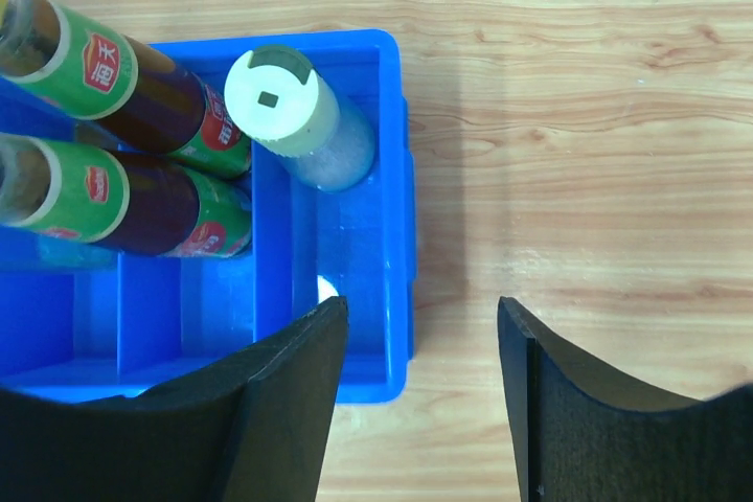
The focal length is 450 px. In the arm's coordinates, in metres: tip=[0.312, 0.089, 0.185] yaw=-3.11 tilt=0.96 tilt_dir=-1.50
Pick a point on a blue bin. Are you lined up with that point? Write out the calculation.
Blue bin: pixel (207, 314)
Spot straight below the gripper: (444, 297)
Gap right in the picture ≈ -0.170 m
Gap up in the picture ≈ -0.013 m
Picture right, in the arm's axes = (cos(yaw), sin(yaw)) = (cos(-3.11), sin(-3.11)) = (-1.000, -0.032)
Picture up, in the arm's axes = (-sin(yaw), cos(yaw)) = (0.032, -1.000)
Move = gap right × picture right + gap up × picture up = -0.170 × (-1.000, -0.032) + (-0.013) × (0.032, -1.000) = (0.170, 0.018) m
New position = tip + move = (0.312, 0.089) + (0.170, 0.018) = (0.482, 0.107) m
Length of the move = √(0.170² + 0.018²) = 0.171 m
Lined up (within 0.02 m)? 0.171 ≥ 0.02, so no
